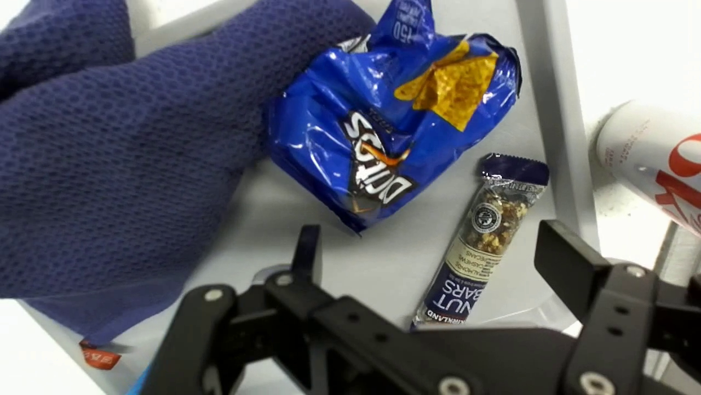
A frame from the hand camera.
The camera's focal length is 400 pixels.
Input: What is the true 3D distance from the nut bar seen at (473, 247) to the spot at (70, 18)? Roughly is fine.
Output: 26 centimetres
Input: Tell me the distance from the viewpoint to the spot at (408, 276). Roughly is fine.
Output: 31 centimetres
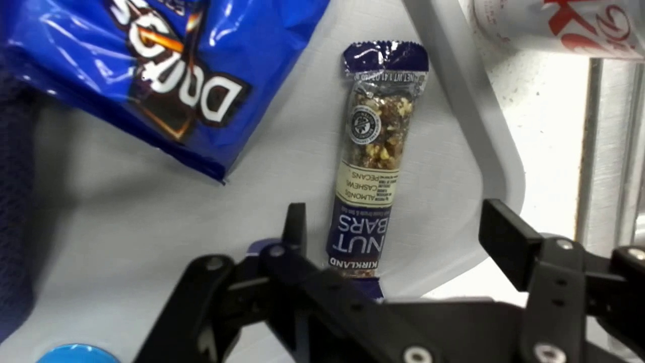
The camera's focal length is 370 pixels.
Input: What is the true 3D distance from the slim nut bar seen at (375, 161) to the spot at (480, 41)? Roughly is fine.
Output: 9 centimetres
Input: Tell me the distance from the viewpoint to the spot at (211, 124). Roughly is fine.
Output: 16 centimetres
